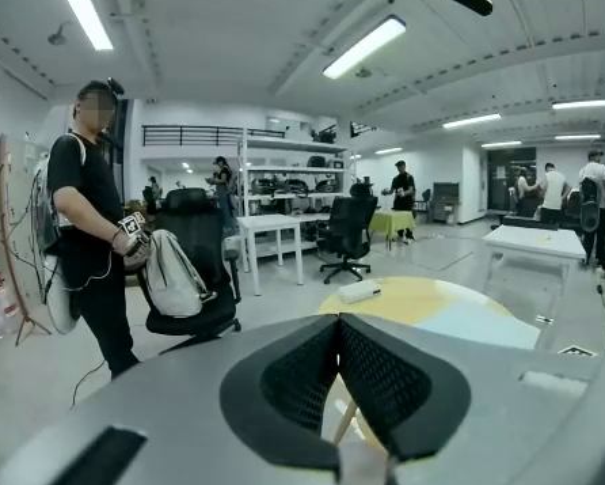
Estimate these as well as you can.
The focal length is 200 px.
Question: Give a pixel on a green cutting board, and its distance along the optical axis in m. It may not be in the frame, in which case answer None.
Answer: None

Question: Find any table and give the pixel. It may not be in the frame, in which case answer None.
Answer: (408, 296)

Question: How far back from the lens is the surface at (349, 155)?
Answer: 3.43 meters or so.

